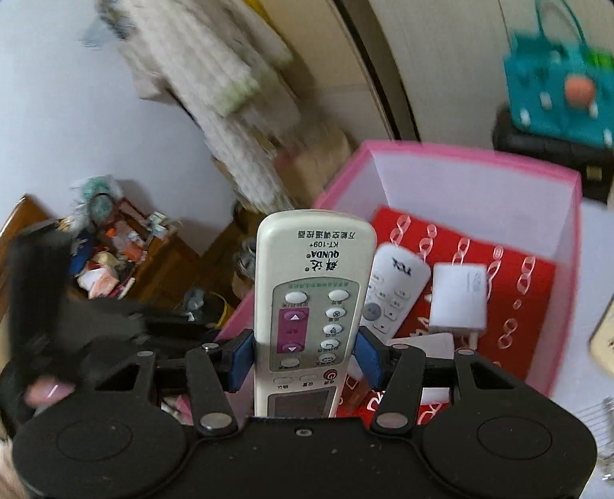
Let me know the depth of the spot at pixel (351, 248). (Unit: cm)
10.5 cm.
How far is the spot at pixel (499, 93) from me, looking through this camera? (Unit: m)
0.629 m.
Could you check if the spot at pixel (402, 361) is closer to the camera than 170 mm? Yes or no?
Yes.
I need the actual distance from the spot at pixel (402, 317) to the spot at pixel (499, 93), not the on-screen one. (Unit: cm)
78.5 cm.
